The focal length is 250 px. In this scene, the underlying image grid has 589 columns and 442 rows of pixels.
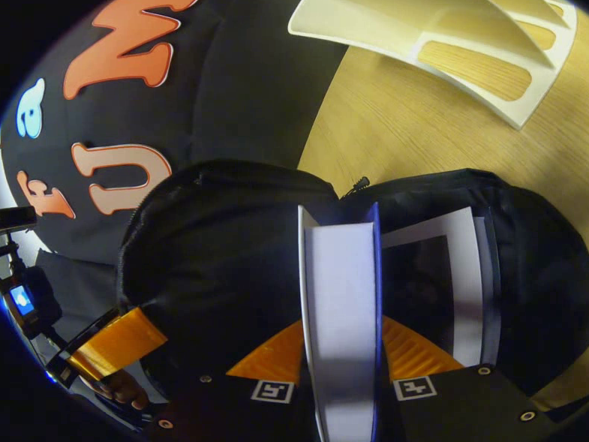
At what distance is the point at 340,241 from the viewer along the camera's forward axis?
11.0 cm

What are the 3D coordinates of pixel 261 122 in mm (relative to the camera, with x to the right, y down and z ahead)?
(-87, -264, 530)

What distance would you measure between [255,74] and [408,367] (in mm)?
554

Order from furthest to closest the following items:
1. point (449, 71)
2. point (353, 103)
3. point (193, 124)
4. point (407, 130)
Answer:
point (193, 124) > point (353, 103) > point (407, 130) > point (449, 71)

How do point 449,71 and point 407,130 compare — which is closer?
point 449,71

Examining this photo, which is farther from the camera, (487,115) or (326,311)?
(487,115)

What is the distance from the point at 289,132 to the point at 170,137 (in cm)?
30.1

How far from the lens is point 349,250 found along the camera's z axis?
10.8cm

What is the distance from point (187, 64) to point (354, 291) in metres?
0.52

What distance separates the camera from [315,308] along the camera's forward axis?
105mm

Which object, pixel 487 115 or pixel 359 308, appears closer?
pixel 359 308

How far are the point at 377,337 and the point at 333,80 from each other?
22.46 inches

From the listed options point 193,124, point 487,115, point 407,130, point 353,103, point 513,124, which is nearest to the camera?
point 513,124

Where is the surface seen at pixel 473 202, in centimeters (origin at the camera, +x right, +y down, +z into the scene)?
(14.2, -1.7, 15.3)

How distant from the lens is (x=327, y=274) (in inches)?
4.22

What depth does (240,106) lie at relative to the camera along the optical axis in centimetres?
47.6

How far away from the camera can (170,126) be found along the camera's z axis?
0.46 metres

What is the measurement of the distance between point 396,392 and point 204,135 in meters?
0.60

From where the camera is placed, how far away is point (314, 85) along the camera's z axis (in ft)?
1.55

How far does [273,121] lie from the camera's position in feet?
1.76

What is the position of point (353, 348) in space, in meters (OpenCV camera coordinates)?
(0.025, 0.069, 0.096)

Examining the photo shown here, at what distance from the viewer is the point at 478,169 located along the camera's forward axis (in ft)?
0.51

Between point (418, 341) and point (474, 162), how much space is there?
0.19 metres
